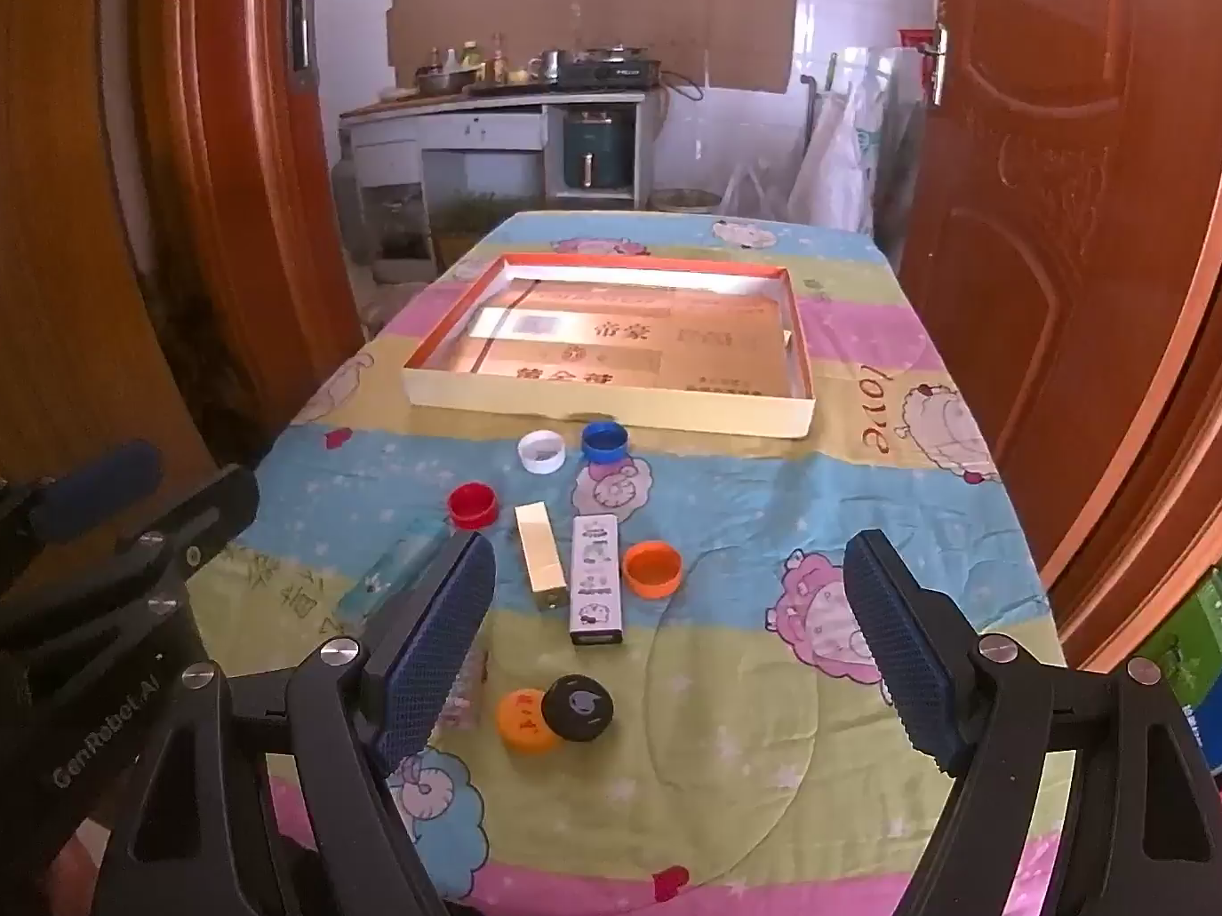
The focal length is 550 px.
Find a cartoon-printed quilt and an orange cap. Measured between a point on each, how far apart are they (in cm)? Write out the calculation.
Cartoon-printed quilt: pixel (754, 791), depth ~ 18.3 cm
Orange cap: pixel (650, 566), depth ~ 27.6 cm
Offset in the image plane ~ 8.9 cm
Depth offset = 27.6 - 18.3 = 9.3 cm
Total distance = sqrt(offset in the image plane**2 + depth offset**2) = sqrt(8.9**2 + 9.3**2) = 12.9 cm
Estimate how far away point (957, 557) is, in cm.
28.7
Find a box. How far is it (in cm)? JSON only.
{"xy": [695, 346], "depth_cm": 46.1}
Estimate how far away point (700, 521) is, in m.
0.311
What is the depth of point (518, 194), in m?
2.076
